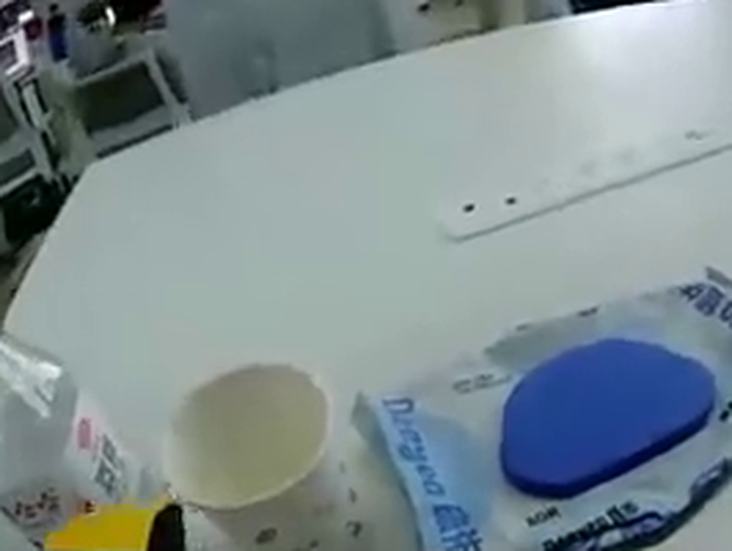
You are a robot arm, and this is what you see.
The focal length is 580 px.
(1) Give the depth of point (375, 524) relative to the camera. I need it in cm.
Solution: approx. 25.1 cm
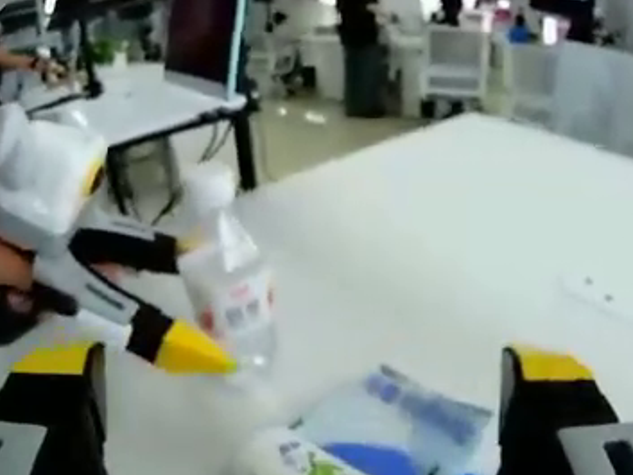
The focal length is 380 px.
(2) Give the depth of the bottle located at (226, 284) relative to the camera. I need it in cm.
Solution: approx. 23.2 cm
